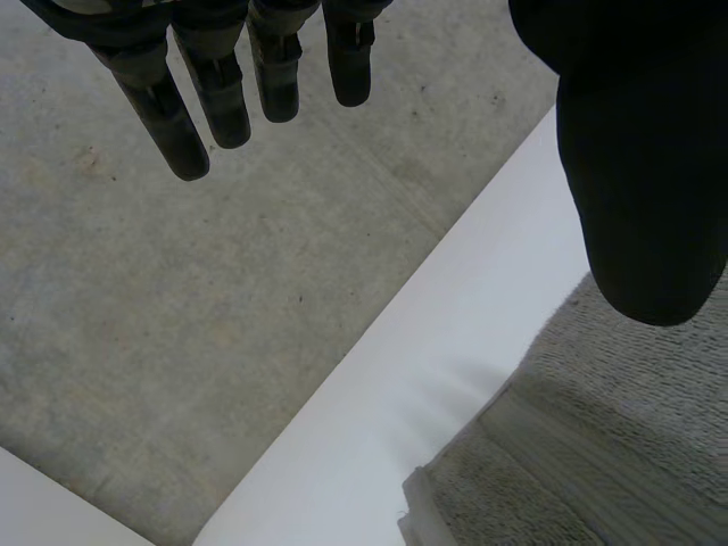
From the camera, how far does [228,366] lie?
0.591m

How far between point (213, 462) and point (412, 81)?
1.955 feet

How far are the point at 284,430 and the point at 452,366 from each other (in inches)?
12.81

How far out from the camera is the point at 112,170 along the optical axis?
547 mm

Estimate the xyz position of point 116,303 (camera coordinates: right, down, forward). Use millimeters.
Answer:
(-310, 33, 554)

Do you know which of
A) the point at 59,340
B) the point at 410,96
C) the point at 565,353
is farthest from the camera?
the point at 410,96

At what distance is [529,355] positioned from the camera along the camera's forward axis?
298 mm

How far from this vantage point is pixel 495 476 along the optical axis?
0.801 ft

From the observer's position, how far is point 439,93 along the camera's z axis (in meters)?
0.653

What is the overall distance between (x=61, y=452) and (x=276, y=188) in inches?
16.70

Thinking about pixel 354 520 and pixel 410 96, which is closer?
pixel 354 520

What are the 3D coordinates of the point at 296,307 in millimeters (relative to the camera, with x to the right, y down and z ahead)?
(-94, 42, 611)

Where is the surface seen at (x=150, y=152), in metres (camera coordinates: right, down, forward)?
(-0.269, -0.156, 0.558)

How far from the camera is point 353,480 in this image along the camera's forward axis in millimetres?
365

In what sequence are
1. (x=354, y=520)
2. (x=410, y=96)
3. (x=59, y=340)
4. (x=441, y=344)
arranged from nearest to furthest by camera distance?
(x=354, y=520), (x=441, y=344), (x=59, y=340), (x=410, y=96)

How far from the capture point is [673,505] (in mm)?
168

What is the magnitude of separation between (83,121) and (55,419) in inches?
14.39

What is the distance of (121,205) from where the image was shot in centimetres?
55.1

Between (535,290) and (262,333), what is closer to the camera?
(535,290)

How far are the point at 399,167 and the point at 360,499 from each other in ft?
1.477

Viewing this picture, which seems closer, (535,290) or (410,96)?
(535,290)

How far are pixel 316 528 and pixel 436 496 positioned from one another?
0.454 feet

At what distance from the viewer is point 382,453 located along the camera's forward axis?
14.09 inches
